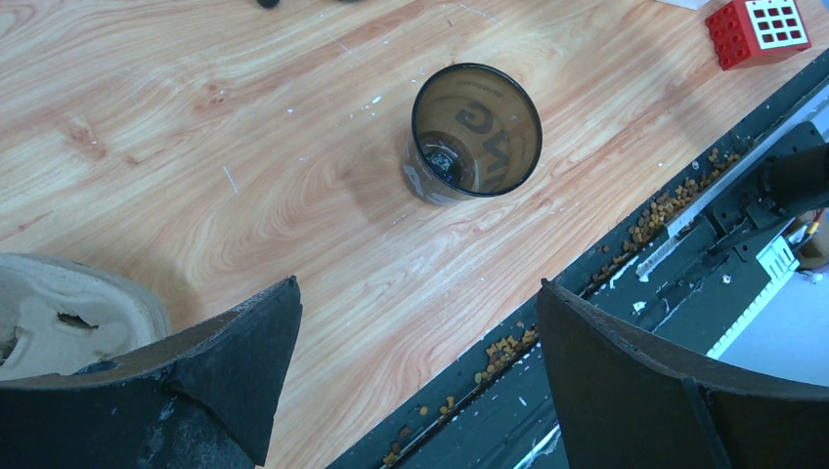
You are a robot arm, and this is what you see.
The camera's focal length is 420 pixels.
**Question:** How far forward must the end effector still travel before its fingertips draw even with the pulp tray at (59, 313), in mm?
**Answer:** 34 mm

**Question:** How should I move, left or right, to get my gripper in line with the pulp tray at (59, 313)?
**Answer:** left

